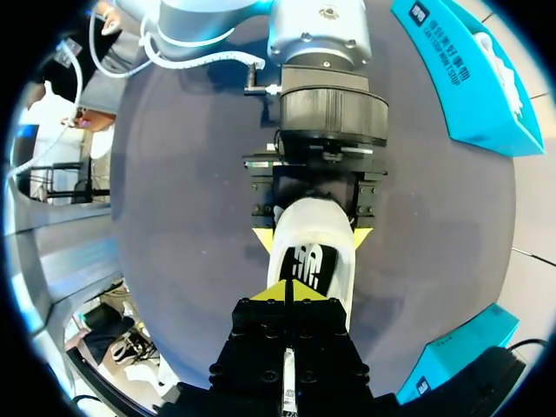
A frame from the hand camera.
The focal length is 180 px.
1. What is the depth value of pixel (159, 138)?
I'd say 8.7 inches.
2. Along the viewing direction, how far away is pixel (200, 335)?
Maybe 10.1 inches.
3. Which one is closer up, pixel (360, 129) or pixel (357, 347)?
Pixel (360, 129) sits closer.
